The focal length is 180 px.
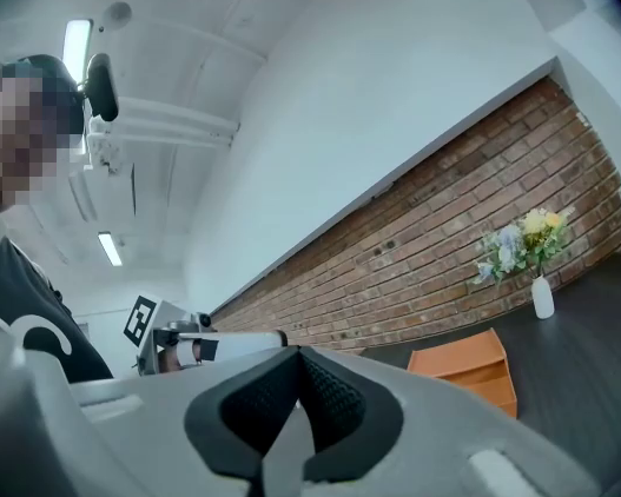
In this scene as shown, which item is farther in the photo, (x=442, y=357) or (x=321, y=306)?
(x=321, y=306)

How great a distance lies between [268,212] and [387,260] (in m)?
0.780

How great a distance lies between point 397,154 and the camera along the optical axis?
1.970 ft

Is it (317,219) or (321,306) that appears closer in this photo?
(317,219)

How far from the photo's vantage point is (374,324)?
81.9cm

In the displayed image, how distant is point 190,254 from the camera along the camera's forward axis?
2799 mm

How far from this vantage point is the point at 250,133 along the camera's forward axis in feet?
4.235

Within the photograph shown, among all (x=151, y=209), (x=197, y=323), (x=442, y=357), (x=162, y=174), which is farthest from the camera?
(x=151, y=209)

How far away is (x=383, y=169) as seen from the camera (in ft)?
2.112

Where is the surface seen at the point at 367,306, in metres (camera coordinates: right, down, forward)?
(0.287, 0.289, 0.847)

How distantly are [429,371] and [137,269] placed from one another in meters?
4.589

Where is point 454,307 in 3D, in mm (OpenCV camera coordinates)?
(574, 224, 580)

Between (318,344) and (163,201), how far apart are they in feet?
9.108

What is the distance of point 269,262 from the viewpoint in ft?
3.802

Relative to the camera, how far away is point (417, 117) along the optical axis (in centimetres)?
53.0

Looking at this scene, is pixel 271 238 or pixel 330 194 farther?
pixel 271 238

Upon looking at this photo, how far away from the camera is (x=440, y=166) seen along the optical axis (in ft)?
1.983

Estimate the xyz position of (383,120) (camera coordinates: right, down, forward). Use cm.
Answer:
(29.6, -51.7, 61.9)

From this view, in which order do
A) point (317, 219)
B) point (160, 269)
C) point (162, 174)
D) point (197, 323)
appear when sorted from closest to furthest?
point (197, 323), point (317, 219), point (162, 174), point (160, 269)

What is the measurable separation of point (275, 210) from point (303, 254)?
334 millimetres

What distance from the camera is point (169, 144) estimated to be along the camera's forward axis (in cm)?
149.7

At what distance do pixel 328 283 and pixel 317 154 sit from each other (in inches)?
27.28

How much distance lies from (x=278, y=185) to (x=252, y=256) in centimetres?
56.1
